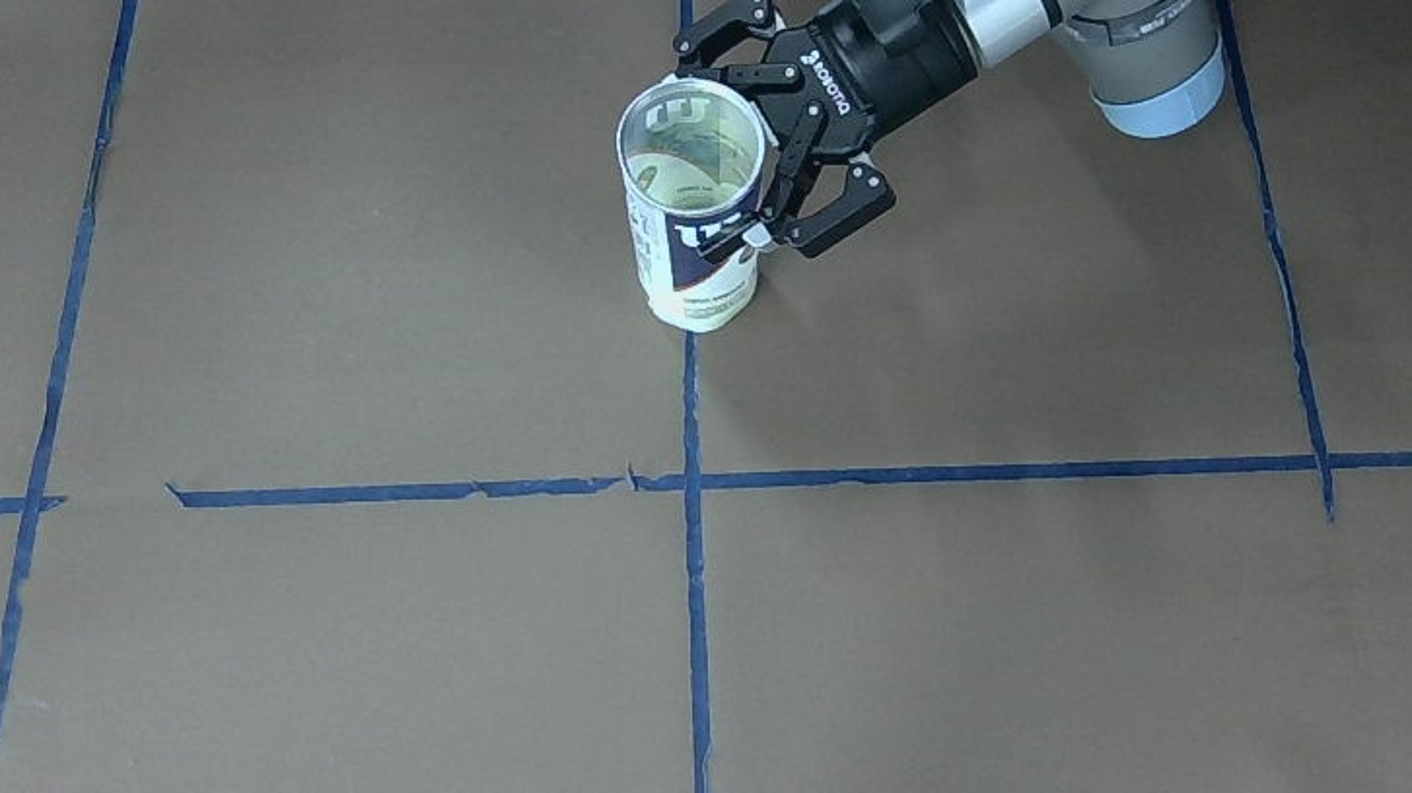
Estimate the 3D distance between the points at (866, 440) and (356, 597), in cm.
32.3
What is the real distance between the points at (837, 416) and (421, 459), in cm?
26.2
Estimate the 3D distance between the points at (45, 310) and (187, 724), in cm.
28.8
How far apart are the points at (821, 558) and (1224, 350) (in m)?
0.30
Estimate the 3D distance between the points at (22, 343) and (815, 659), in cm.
53.8
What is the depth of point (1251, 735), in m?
0.78
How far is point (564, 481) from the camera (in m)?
0.83
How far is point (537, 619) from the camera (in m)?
0.80
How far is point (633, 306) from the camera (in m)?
0.88
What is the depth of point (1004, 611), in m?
0.81
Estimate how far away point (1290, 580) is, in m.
0.83
